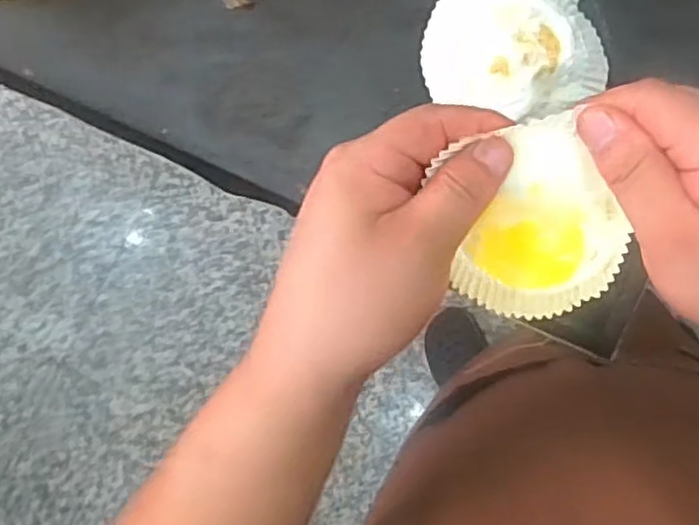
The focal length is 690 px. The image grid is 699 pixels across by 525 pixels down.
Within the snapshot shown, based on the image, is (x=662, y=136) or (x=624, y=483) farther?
(x=624, y=483)

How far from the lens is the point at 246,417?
304mm

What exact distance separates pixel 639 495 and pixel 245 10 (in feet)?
1.313

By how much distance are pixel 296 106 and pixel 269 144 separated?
0.101 ft

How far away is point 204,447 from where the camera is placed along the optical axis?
12.37 inches

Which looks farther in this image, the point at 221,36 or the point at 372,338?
the point at 221,36

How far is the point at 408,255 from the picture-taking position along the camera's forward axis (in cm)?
28.5

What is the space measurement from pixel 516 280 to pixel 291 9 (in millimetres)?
275

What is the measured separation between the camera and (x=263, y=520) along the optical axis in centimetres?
31.4

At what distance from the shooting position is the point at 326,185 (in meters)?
0.295

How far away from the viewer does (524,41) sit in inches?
16.14

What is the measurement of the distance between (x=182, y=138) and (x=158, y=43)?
7.6 cm

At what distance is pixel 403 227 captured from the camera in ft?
0.935

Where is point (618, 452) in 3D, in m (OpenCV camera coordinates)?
(0.125, 0.088, 0.310)

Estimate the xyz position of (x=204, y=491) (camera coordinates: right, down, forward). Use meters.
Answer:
(-0.054, 0.091, 0.312)

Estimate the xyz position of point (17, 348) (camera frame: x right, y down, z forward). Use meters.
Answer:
(-0.672, 0.170, 1.713)

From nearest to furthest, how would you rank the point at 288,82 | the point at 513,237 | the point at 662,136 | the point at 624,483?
the point at 662,136 → the point at 624,483 → the point at 513,237 → the point at 288,82

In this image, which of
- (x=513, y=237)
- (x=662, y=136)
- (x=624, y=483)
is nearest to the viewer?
(x=662, y=136)

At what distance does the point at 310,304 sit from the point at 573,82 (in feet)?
0.790

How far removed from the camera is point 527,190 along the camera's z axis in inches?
12.24

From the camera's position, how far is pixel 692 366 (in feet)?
1.336
